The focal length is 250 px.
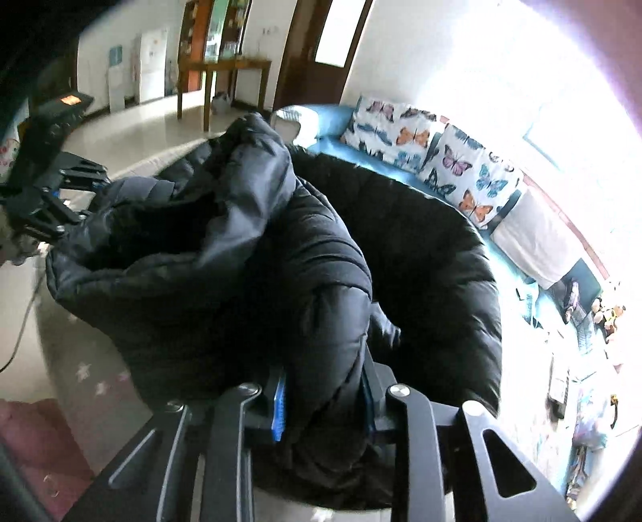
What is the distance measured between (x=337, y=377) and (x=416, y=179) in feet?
6.144

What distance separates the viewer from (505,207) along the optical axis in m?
1.420

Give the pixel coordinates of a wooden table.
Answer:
(225, 68)

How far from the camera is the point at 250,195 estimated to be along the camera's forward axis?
4.71 inches

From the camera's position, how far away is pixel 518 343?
0.324 meters

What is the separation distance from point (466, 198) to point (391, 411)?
1.894 meters

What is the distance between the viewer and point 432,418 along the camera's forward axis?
0.060 meters

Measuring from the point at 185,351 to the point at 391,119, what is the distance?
6.782 feet

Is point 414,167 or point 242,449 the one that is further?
point 414,167

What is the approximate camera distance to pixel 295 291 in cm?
10.2

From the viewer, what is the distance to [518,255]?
4.568ft

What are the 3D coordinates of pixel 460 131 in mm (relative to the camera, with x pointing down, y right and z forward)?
(-1093, 1047, 1390)

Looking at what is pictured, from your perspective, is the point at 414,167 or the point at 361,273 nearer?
the point at 361,273

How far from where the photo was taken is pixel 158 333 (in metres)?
0.110

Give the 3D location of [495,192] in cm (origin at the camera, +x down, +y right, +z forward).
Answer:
(-62.4, 126.9, 138.8)

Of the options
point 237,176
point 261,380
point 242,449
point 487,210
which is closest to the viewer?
point 242,449

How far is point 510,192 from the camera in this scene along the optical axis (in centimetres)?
132.5

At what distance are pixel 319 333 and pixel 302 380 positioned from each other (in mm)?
19
